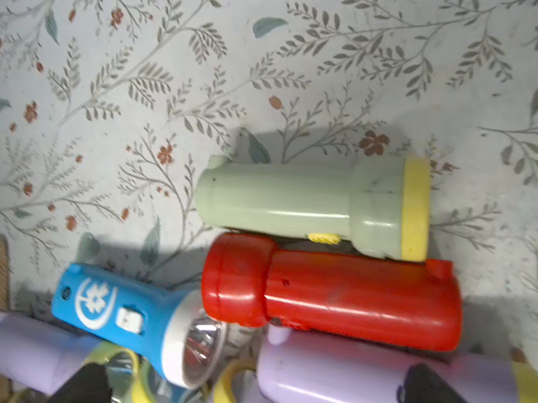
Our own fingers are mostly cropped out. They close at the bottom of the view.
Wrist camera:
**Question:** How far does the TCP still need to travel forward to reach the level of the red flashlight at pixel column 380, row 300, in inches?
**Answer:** Estimated 2.4 in.

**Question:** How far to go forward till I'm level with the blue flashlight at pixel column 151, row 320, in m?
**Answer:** Something like 0.080 m.

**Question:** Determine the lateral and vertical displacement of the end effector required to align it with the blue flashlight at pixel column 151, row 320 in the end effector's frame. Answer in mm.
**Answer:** Move 59 mm left and 63 mm down.

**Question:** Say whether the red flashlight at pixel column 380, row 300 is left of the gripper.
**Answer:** no

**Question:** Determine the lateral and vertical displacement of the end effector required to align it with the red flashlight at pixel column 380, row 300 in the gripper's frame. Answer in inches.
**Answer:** Go 2.1 in right and 1.2 in down.

